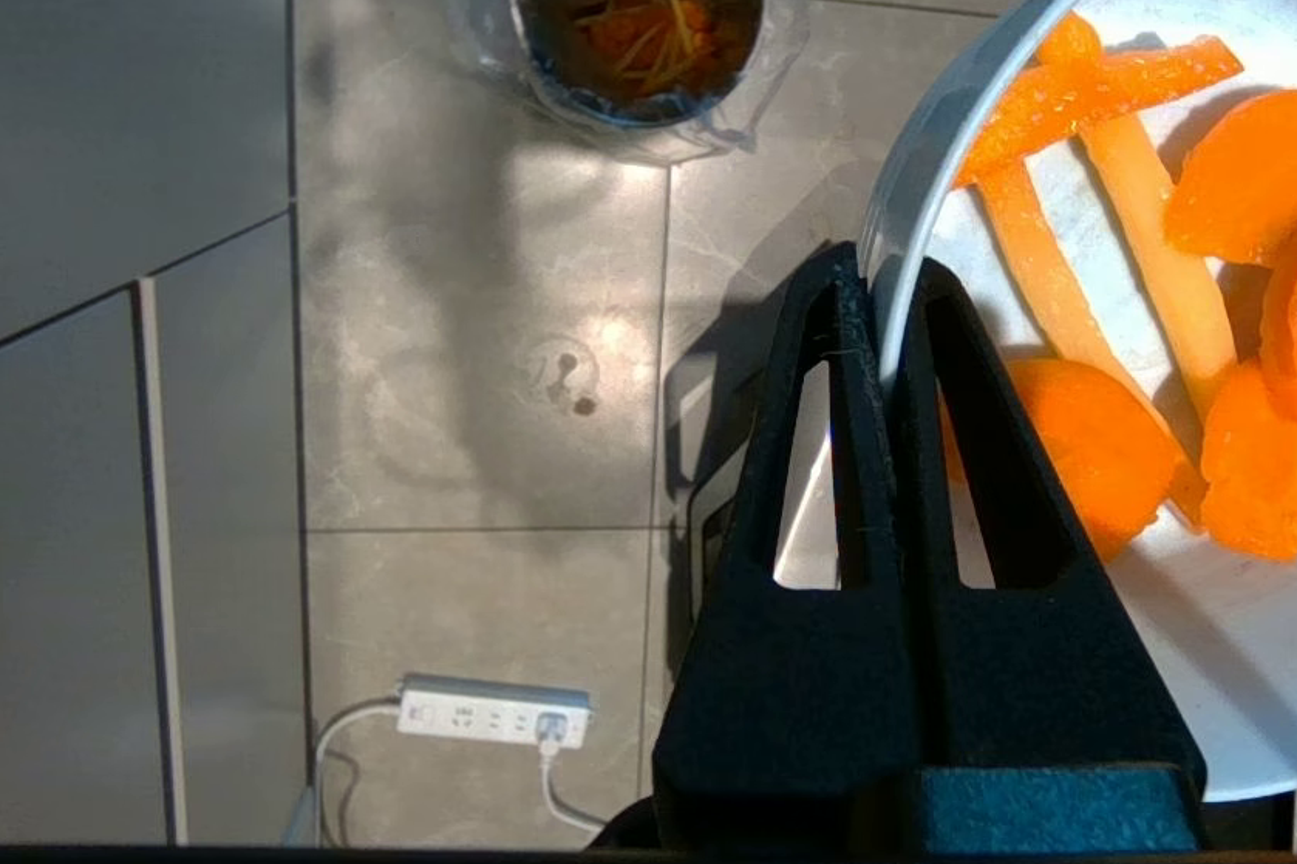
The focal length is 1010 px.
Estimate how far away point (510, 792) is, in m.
1.194
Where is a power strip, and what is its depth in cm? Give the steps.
Pixel: (452, 707)
Edges: (400, 702), (588, 722)
Apparent size = √((588 - 400)² + (722 - 702)²) = 189 px
Real size ≈ 20.8 cm
Depth = focal length × real size / apparent size = 1010 × 20.8 / 189 = 111.2 cm
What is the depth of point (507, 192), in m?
1.021
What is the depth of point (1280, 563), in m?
0.157
